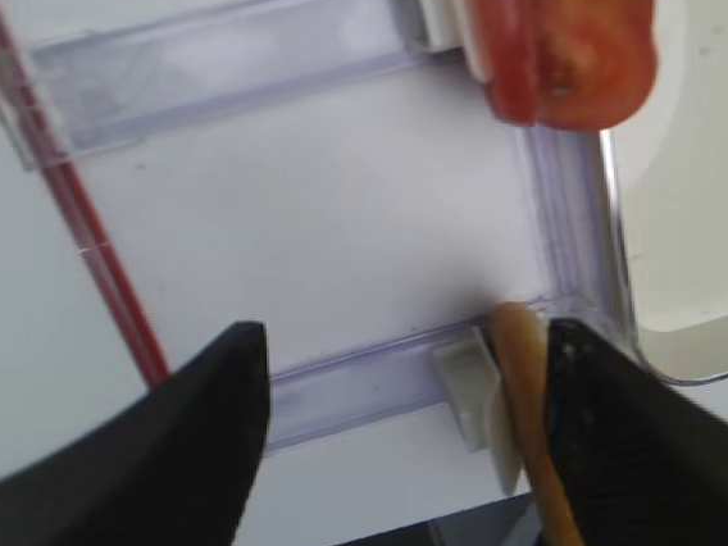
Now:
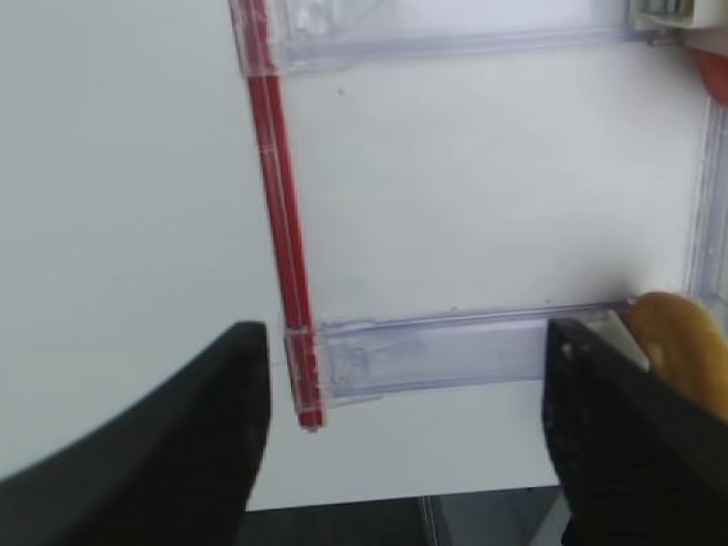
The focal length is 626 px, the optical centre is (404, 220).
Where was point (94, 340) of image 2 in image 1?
out of view
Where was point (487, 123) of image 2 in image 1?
[299, 169]
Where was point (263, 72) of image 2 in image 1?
[52, 162]
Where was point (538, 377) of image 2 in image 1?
[425, 404]
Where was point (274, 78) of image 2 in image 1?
[68, 165]
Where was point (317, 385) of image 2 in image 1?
hidden
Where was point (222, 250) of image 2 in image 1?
[64, 343]
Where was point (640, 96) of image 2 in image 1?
[443, 115]
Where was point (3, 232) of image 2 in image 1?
out of view
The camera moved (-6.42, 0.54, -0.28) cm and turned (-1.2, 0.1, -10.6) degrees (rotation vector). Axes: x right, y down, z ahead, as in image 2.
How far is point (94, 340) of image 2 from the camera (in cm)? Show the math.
Match in image 1: out of view, so can't triangulate
Estimated depth ≈ 25.5 cm
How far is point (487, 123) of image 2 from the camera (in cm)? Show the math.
Match in image 1: (299, 169)
Lens distortion: small
Corrected for the turn = (299, 169) rotated by (1.2, -0.1, 10.6) degrees = (310, 137)
Disparity in x = 310 − 487 = -177 px
Pixels from centre = 310 − 404 = -94 px
Depth = (focal length × move right − pixels from centre × move ahead) / disparity = (626 × (-6.42) − (-94) × (-0.28)) / (-177) = (-4018.92 − 26.32) / (-177) = -4045.24 / (-177) = 22.9 cm
